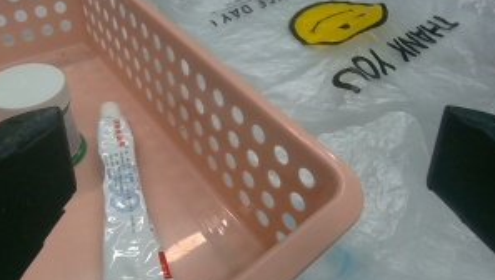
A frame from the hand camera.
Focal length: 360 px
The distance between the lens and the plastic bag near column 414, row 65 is 33.8 cm.
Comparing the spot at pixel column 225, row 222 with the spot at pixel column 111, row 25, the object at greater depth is the spot at pixel column 111, row 25.
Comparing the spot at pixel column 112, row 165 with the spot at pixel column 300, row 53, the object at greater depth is the spot at pixel column 300, row 53.
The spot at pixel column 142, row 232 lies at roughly 18.5 cm from the camera.
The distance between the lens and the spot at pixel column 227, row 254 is 19.2 cm.
